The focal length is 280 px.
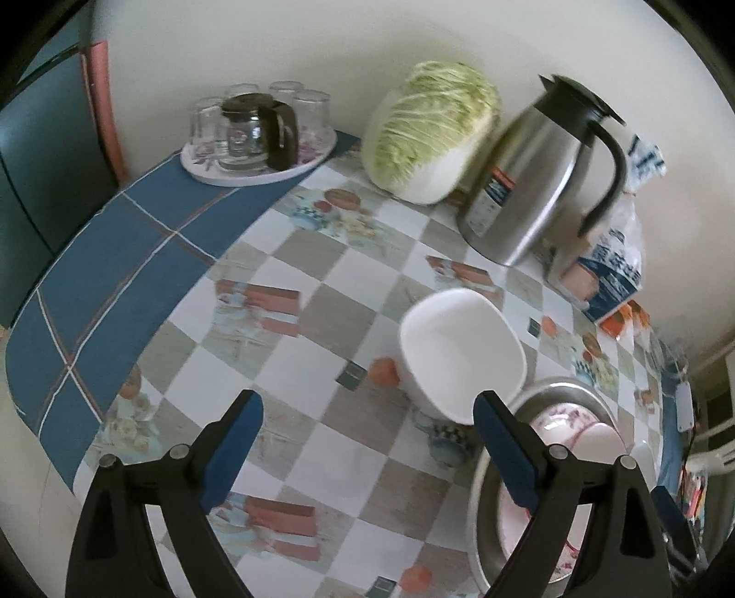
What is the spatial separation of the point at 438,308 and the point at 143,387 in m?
0.29

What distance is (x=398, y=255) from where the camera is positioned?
330mm

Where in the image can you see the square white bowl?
[459,354]

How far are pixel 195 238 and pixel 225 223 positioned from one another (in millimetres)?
44

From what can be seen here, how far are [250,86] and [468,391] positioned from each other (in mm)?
595

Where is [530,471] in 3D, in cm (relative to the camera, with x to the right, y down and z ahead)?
(4.8, 4.6, 6.3)

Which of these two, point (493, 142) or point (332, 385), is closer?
point (332, 385)

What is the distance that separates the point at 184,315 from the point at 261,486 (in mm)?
177

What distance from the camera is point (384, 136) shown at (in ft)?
0.94

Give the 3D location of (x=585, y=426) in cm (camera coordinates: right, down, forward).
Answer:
(22.9, 11.5, 21.3)

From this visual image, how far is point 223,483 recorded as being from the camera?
0.07 meters

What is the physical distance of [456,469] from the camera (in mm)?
222

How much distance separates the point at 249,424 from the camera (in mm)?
95

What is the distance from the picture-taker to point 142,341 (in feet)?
0.71

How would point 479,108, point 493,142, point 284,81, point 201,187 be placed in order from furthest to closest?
1. point 284,81
2. point 201,187
3. point 493,142
4. point 479,108

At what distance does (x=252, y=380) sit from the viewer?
0.749ft

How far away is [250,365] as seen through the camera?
234mm

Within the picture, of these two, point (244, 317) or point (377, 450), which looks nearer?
point (377, 450)
